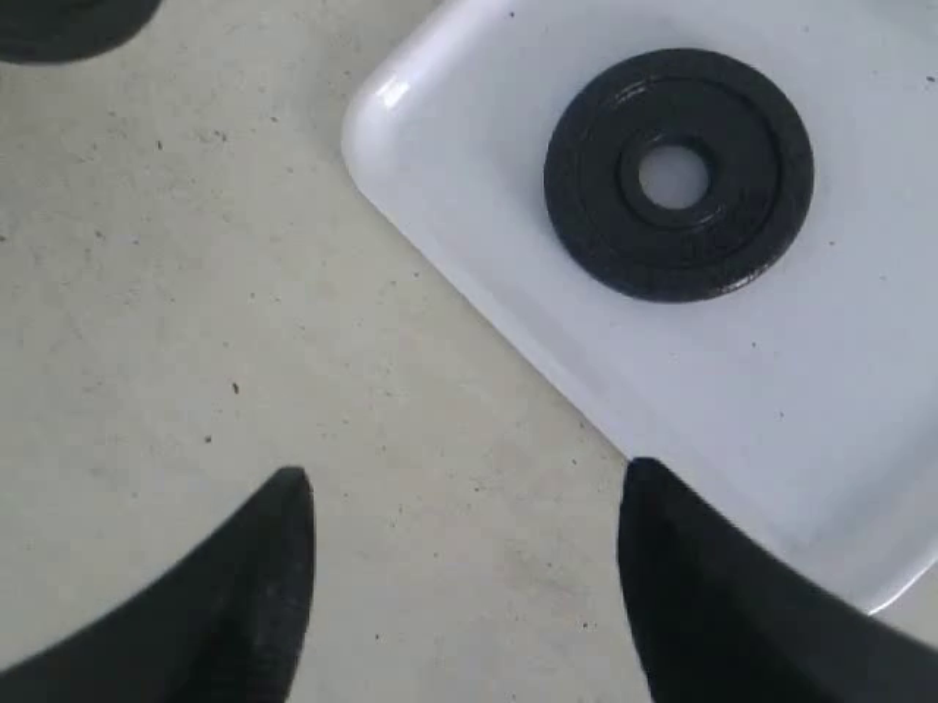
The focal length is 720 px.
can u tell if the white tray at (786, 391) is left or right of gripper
right
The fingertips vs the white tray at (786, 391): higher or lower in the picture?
lower
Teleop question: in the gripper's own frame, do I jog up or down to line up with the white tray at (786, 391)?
down
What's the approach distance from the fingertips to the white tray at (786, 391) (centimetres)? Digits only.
13.3
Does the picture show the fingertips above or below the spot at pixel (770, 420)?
below
